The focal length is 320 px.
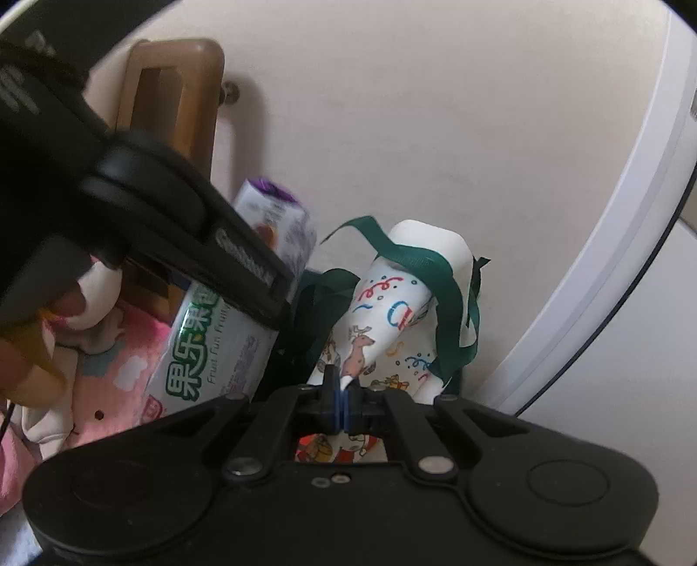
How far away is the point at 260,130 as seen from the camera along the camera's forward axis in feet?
1.319

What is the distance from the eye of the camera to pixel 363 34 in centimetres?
28.8

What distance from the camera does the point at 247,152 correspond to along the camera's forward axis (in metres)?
0.427

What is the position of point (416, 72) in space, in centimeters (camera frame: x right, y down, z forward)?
(8.3, -25.8, 30.5)

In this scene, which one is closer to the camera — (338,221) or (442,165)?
(442,165)

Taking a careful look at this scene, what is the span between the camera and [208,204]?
4.12 inches

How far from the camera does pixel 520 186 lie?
0.352 metres

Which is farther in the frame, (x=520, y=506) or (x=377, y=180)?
(x=377, y=180)

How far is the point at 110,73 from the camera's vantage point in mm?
301

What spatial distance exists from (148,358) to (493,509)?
56.7 cm

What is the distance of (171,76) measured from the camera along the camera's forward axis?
319 millimetres

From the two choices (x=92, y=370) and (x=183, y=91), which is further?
(x=92, y=370)

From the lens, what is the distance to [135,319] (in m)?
0.513

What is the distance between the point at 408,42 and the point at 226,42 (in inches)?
9.53

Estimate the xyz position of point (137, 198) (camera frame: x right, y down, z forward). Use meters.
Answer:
(-0.065, -0.031, 0.085)

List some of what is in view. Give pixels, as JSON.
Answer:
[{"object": "biscuit packet", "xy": [218, 348]}]

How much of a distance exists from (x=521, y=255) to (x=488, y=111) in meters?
0.204

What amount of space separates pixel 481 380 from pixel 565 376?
200mm
